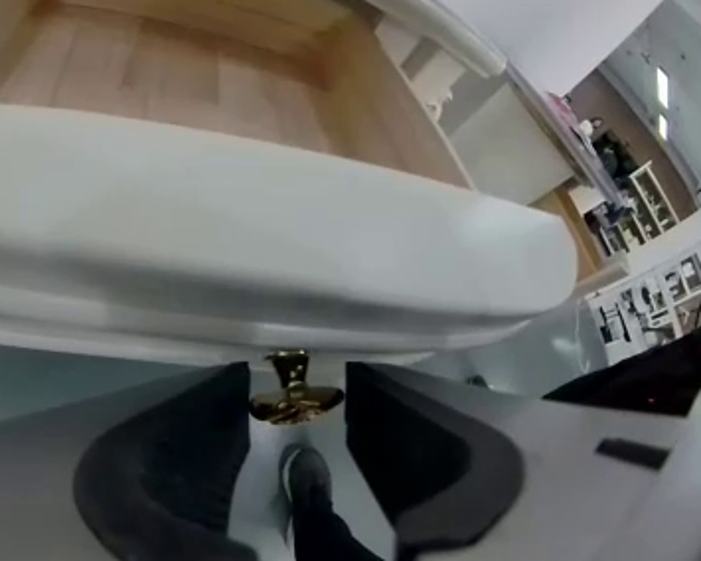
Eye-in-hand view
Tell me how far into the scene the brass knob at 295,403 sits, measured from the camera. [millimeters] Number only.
97
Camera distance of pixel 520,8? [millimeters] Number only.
615
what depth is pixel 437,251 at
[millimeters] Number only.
84
